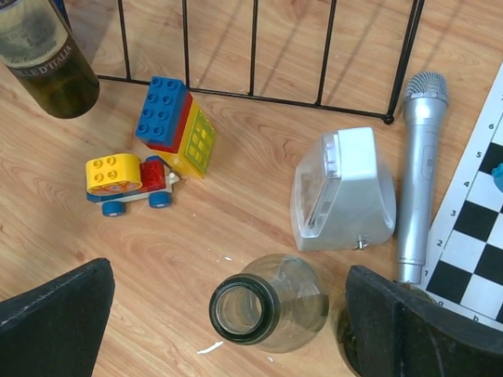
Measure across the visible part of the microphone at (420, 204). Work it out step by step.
Actual size ≈ 23.1 cm
Opposite edges: (416, 284), (427, 71)
Size in pixels = √((427 − 416)² + (284 − 71)²) = 213 px
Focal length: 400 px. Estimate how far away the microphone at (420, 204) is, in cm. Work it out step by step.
Distance from the camera = focal length × actual size ÷ size in pixels = 400 × 23.1 ÷ 213 = 43.4 cm
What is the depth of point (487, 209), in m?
0.44
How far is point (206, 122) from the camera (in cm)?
47.0
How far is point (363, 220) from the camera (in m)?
0.36
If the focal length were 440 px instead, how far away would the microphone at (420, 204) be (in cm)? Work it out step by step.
Distance from the camera = focal length × actual size ÷ size in pixels = 440 × 23.1 ÷ 213 = 47.7 cm
